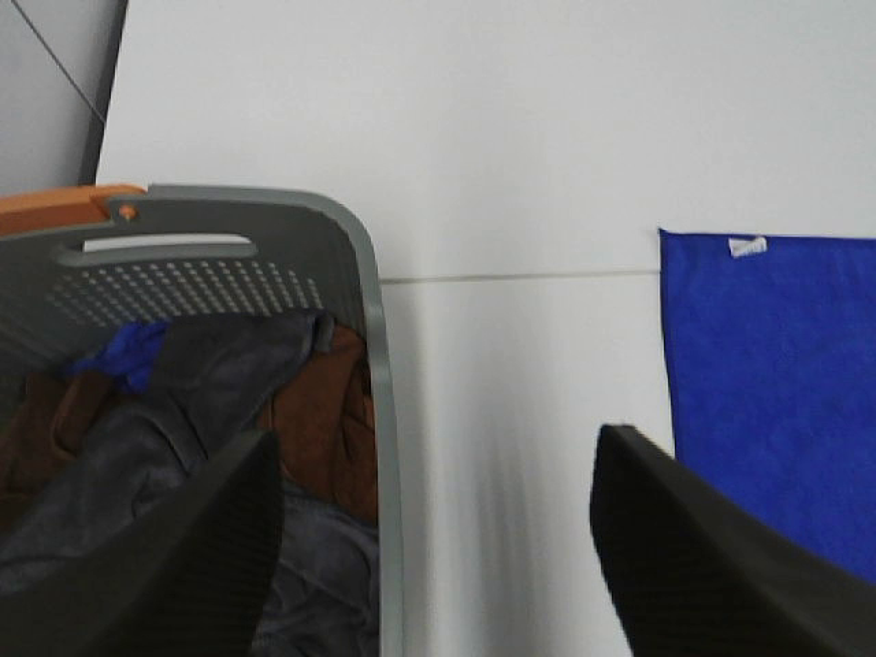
What's the forward offset of the grey basket at (266,252) from the fingertips along the tool axis in cm?
=> 29.3cm
What's the forward offset of the grey cloth at (320,612) from the fingertips along the tool axis in cm?
=> 23.1cm
What's the image-vertical offset of the grey cloth at (320,612) from the gripper's line in the wrist camera in cm?
=> 26.6cm down
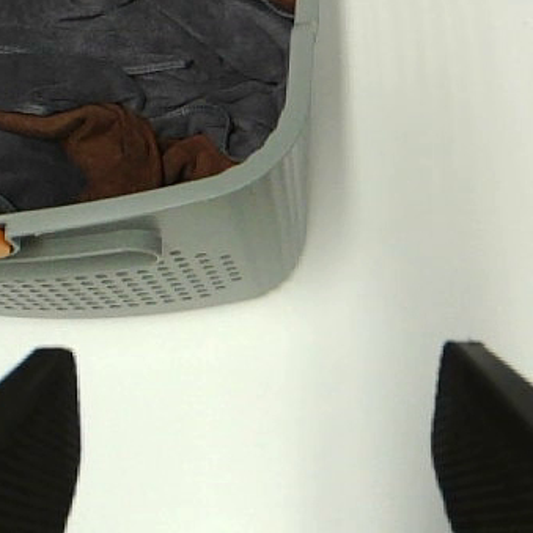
What's the forward offset of the grey basket at (216,239) from the fingertips along the tool axis in cm?
=> 21.7cm
What's the forward offset of the grey cloth at (84,10) from the fingertips along the tool axis in cm?
=> 40.9cm
What's the image-vertical offset of the grey cloth at (84,10) from the gripper's line in the wrist camera in cm?
=> 0.7cm up
